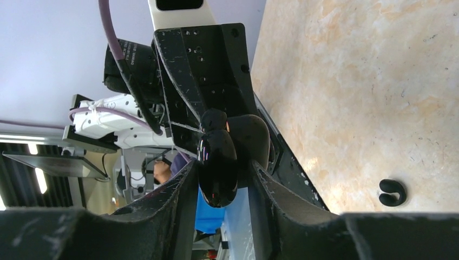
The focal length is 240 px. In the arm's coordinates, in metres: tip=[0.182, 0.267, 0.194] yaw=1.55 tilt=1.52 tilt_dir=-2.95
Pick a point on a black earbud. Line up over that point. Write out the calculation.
Black earbud: pixel (216, 162)
Spot straight below the gripper: (442, 182)
Offset right in the image: about 0.022 m (measured in the arm's xy plane; from this camera angle, the point appears left of the landing spot)
Offset up in the image: about -0.009 m (measured in the arm's xy plane; from this camera angle, the point appears above the landing spot)
Image right, in the arm's axes = (cos(yaw), sin(yaw)) = (cos(1.55), sin(1.55)) = (0.021, 1.000)
Image up, in the arm's axes = (-sin(yaw), cos(yaw)) = (-1.000, 0.021)
Move = offset right * image right + offset up * image up = 0.022 * (0.021, 1.000) + (-0.009) * (-1.000, 0.021) = (0.009, 0.022) m
New position = tip + move = (0.182, 0.267) + (0.009, 0.022) = (0.191, 0.289) m
Length of the move = sqrt(0.009^2 + 0.022^2) = 0.024 m
Lined up before moving (within 0.02 m)? 0.024 >= 0.02, so no
